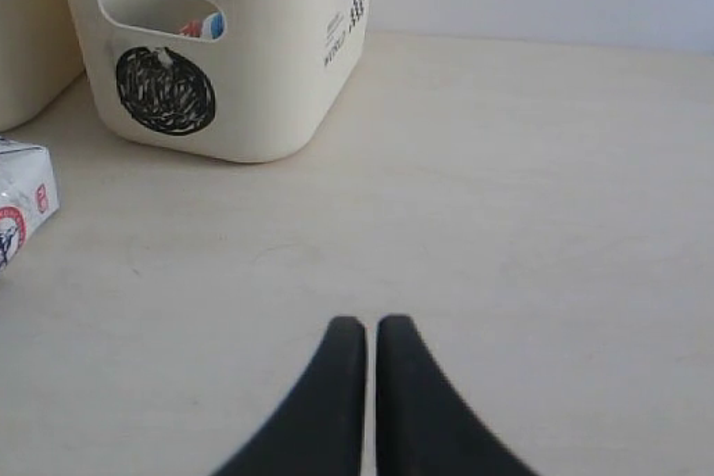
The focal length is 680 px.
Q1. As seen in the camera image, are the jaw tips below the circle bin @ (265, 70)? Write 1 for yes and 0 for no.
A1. 1

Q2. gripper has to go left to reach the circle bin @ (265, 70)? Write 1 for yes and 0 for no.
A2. 1

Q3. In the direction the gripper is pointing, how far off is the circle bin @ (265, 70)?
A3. 31.2 cm

